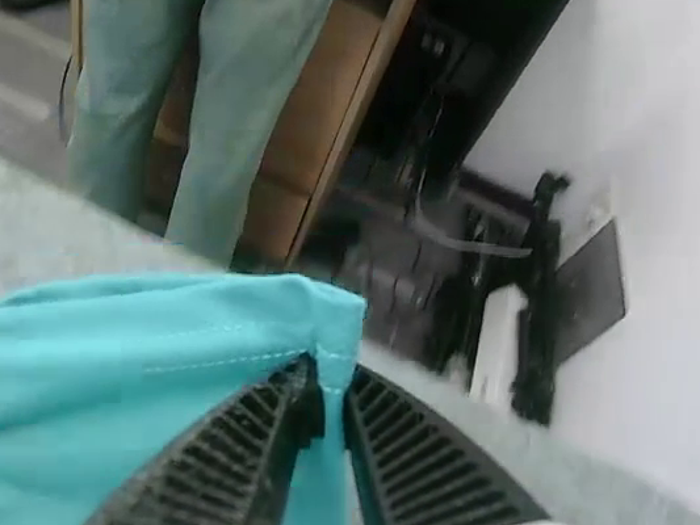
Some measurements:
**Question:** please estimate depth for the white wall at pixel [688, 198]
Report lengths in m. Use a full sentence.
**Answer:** From where the picture was taken, the white wall at pixel [688, 198] is about 0.984 m away.

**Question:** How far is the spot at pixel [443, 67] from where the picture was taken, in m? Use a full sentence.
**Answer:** The distance from the camera to the spot at pixel [443, 67] is 1.413 m.

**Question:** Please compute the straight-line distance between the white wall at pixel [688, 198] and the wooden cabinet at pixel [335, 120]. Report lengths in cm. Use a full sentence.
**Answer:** The white wall at pixel [688, 198] and the wooden cabinet at pixel [335, 120] sit about 61.5 cm from each other.

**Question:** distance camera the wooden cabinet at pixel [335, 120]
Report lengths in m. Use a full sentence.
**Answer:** The depth of the wooden cabinet at pixel [335, 120] is 1.077 m.

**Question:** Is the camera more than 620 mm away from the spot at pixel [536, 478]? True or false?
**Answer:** false

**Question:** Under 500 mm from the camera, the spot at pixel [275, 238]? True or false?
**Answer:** false

